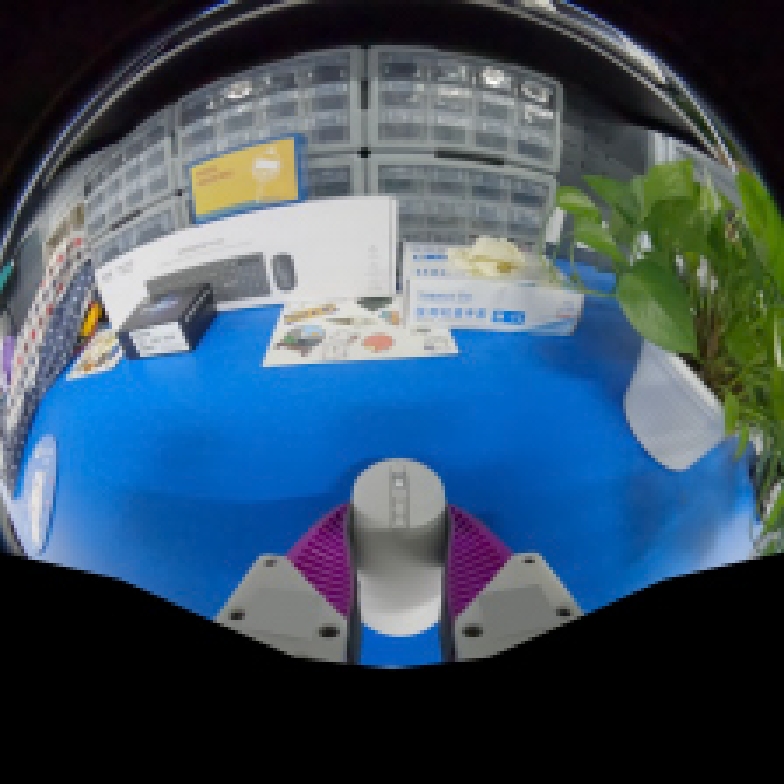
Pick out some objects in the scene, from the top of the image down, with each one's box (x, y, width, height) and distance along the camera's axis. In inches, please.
- yellow and blue box: [189, 133, 119, 91]; 10.3 in
- gray plastic drawer cabinet: [368, 154, 188, 94]; 14.3 in
- gray plastic drawer cabinet: [308, 154, 56, 46]; 12.9 in
- white keyboard box: [94, 196, 305, 133]; 13.5 in
- small black box: [119, 284, 98, 76]; 11.5 in
- sticker sheet: [262, 298, 196, 70]; 13.7 in

